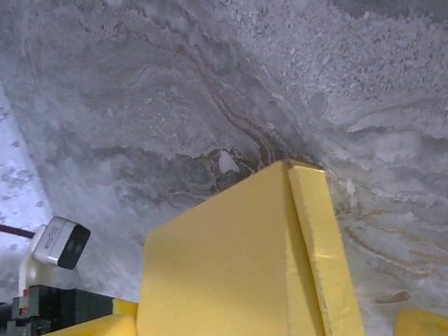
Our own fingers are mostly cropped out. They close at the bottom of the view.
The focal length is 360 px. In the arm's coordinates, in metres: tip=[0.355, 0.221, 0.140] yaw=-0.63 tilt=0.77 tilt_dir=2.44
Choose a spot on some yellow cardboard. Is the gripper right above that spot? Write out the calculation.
Yellow cardboard: at (233, 334)
Spot straight below the gripper: (438, 192)
Error right in the image ~ -0.072 m
Error up in the image ~ -0.082 m
Image right, in the arm's axes = (cos(yaw), sin(yaw)) = (cos(-0.63), sin(-0.63)) = (0.808, -0.589)
Image up, in the arm's axes = (-sin(yaw), cos(yaw)) = (0.589, 0.808)
Move = error right * image right + error up * image up = -0.072 * (0.808, -0.589) + (-0.082) * (0.589, 0.808) = (-0.106, -0.024) m
Goal = tip + move = (0.355, 0.221) + (-0.106, -0.024) = (0.249, 0.197) m
Distance to move = sqrt((-0.106)**2 + (-0.024)**2) = 0.109 m
Lined up (within 0.02 m)? 0.109 >= 0.02, so no
